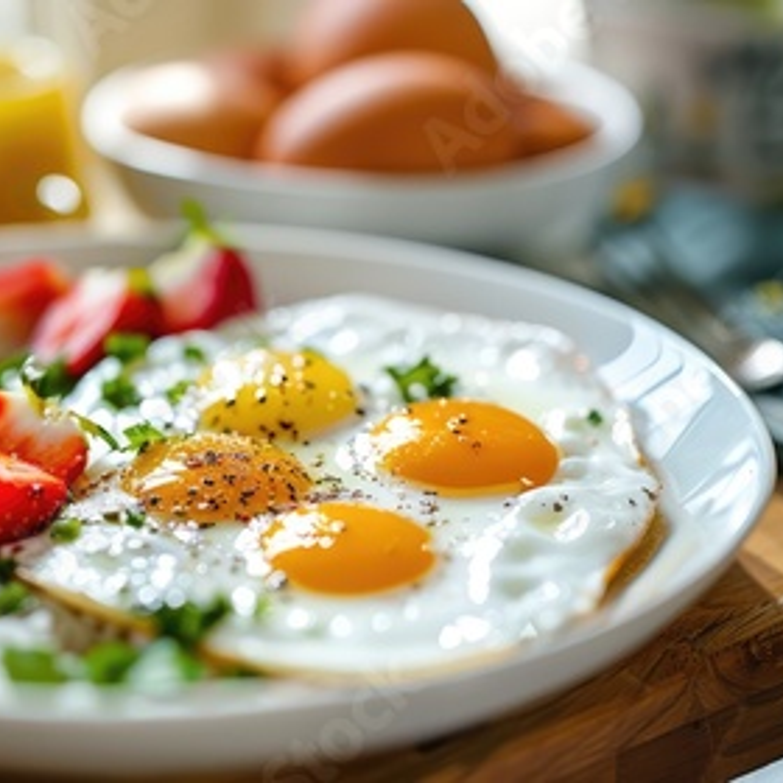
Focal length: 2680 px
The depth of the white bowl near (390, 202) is 62.9 cm.
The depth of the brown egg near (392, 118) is 63.9 cm.
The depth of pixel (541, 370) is 54.5 cm.
